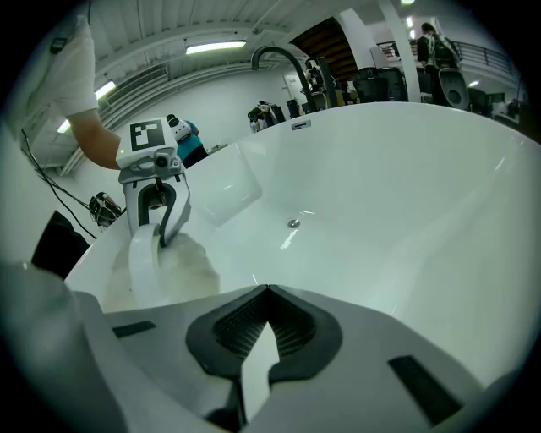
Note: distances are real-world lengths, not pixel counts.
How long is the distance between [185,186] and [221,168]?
2.949 ft

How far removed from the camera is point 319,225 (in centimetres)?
59.0

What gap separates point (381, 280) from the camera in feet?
1.05

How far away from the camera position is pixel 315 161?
1.670ft

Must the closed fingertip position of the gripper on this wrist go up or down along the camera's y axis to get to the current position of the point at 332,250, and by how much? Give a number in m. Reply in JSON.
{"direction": "down", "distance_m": 0.068}

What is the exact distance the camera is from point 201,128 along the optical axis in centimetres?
250.2

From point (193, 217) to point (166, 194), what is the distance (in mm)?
860

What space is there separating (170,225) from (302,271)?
449 mm

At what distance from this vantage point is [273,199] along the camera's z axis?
2.958ft

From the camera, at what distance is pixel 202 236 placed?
2.995ft

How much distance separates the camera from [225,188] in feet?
3.23

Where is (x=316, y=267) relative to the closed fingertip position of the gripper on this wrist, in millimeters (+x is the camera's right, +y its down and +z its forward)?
(173, 127, 351)

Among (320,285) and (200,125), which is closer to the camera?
(320,285)

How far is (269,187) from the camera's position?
899 mm

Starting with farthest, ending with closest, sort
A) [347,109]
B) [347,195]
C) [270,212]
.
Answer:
[270,212]
[347,195]
[347,109]

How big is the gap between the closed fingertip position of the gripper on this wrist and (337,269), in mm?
413

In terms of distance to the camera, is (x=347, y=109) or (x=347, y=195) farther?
(x=347, y=195)

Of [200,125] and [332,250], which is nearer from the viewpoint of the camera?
[332,250]

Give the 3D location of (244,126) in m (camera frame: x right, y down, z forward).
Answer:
(-0.767, -2.583, 3.030)

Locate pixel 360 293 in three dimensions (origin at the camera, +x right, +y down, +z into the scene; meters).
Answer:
(0.279, 0.231, 0.329)

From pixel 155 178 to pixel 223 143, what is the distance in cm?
353.8

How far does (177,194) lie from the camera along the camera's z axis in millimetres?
169

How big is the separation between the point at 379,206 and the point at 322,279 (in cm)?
33.3

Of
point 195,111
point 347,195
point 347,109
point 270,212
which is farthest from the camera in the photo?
point 195,111

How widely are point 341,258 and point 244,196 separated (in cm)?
84.3

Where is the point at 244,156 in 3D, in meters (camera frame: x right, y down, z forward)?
(-0.230, -0.530, 0.980)

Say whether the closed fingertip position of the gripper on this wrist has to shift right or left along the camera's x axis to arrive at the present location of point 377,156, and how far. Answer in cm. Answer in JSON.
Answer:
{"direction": "right", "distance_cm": 33.8}
